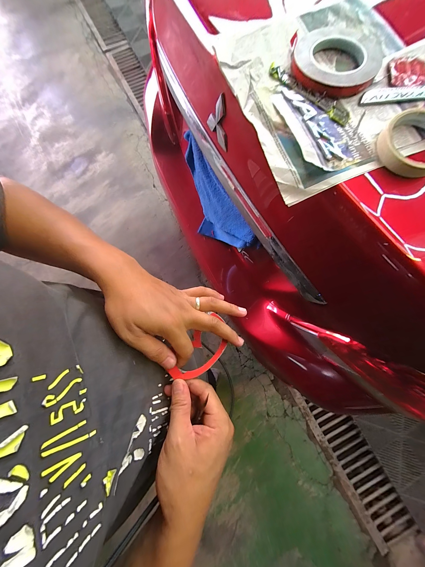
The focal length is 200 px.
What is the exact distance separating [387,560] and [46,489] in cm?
200.9

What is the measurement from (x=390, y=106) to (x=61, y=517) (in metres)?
0.585

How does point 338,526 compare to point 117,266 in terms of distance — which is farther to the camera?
point 338,526

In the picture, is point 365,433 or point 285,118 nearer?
point 285,118

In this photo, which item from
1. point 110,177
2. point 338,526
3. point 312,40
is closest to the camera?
point 312,40

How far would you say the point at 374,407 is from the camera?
0.532 metres

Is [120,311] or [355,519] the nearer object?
[120,311]

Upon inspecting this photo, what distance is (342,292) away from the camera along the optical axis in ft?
2.119

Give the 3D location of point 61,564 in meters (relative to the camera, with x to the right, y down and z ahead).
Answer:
(-0.102, 0.190, 0.136)

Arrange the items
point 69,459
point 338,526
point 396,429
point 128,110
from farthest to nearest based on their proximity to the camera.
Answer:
point 128,110 > point 396,429 > point 338,526 > point 69,459

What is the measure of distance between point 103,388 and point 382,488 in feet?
6.027

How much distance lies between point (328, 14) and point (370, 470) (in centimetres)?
191.7

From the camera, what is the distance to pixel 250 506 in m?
1.094

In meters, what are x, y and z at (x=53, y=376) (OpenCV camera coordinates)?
(-0.133, 0.078, 0.168)

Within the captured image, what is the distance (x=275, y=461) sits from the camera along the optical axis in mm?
1151

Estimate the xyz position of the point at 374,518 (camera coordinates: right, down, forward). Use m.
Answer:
(0.928, 1.339, 1.148)

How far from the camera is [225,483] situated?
1.098 metres

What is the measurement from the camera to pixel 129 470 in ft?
0.709

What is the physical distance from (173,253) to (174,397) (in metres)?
1.294

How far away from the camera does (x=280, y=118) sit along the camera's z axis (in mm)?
296

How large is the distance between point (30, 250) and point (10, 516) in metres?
0.261

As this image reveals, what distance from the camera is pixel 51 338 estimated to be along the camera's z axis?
179 mm

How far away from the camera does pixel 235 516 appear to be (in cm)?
107.7
